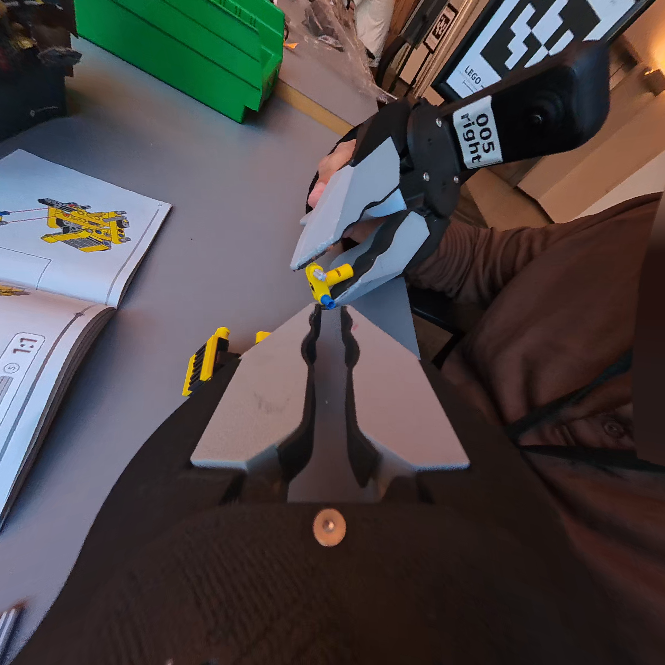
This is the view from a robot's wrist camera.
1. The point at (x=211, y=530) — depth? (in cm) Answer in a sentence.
The camera sees the point at (x=211, y=530) at a depth of 4.9 cm.
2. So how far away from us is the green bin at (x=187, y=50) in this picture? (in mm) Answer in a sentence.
The green bin at (x=187, y=50) is at a depth of 327 mm.
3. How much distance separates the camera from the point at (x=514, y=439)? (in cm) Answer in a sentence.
The z-distance from the camera to the point at (x=514, y=439) is 26.4 cm.
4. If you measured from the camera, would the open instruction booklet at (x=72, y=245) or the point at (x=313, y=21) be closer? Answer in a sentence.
The open instruction booklet at (x=72, y=245) and the point at (x=313, y=21) differ in depth, and the closer of them is the open instruction booklet at (x=72, y=245).
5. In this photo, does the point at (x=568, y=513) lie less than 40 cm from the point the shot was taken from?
Yes
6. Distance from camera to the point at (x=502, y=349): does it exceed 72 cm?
No
